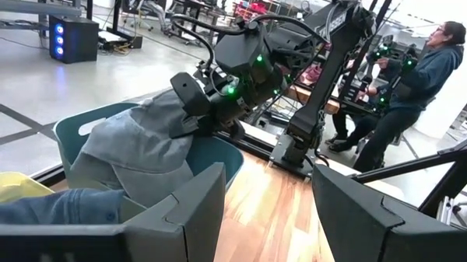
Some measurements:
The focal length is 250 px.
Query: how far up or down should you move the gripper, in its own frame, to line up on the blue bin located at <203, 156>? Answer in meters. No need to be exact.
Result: down: 0.15m
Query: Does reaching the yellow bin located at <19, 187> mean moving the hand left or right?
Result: left
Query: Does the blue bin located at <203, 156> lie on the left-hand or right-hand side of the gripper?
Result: left
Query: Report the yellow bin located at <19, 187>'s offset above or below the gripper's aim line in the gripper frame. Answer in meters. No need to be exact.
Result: down: 0.13m
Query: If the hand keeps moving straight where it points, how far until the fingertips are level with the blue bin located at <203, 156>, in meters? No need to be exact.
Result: roughly 0.33m
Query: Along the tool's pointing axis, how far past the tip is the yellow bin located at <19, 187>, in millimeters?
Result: roughly 201mm
